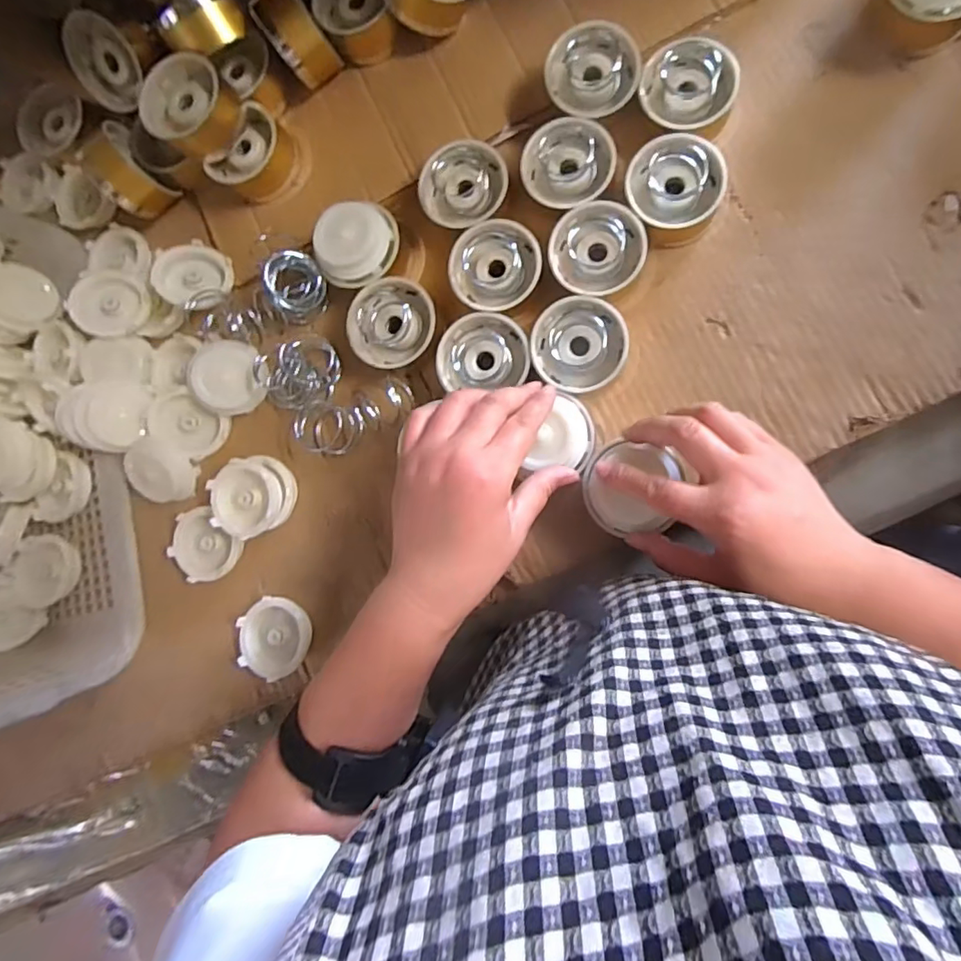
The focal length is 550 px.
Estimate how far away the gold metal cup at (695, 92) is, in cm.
39.2
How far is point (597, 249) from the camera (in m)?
0.384
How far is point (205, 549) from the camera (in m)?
0.431
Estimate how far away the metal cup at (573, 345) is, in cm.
39.7
